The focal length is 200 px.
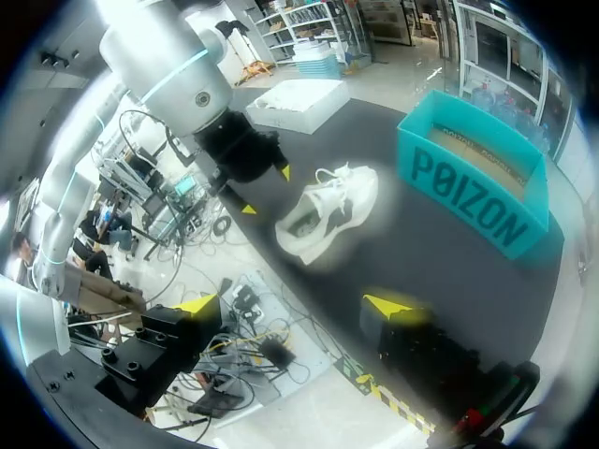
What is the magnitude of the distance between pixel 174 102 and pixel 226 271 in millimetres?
1465

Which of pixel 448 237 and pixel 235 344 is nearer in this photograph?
pixel 448 237

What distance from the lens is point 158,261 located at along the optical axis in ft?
6.203

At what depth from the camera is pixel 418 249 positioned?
0.364m

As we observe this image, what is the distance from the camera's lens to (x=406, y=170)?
0.412 meters

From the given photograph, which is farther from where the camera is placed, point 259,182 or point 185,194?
point 185,194

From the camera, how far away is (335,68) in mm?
2119

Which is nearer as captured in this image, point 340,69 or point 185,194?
point 185,194

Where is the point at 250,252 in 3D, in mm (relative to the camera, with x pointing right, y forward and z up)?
(-326, 1474, -194)

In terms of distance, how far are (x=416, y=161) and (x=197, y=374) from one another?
1517 millimetres

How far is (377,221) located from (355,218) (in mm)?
60

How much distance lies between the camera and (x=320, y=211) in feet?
1.225

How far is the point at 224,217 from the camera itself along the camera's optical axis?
176.0 centimetres

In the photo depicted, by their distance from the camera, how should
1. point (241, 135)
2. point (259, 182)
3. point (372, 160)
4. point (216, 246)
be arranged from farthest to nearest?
1. point (216, 246)
2. point (259, 182)
3. point (372, 160)
4. point (241, 135)

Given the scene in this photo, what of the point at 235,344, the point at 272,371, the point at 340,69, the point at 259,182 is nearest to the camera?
the point at 259,182

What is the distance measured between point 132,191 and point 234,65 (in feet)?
13.090

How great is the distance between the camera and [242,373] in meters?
0.785

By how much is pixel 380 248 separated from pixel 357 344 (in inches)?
8.30

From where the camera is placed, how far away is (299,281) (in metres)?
0.435

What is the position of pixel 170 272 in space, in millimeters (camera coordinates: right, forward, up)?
(-1266, 1725, -477)

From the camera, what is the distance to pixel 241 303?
1125 mm

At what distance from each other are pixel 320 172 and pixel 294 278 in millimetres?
311

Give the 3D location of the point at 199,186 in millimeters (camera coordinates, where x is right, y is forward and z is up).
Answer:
(-1064, 2046, 457)
